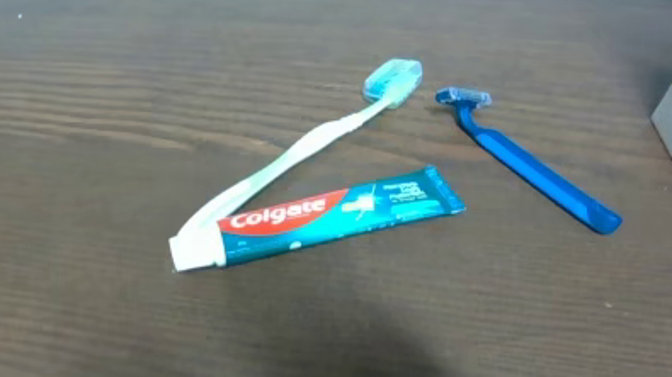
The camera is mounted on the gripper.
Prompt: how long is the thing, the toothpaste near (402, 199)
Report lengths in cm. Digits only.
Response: 14.3

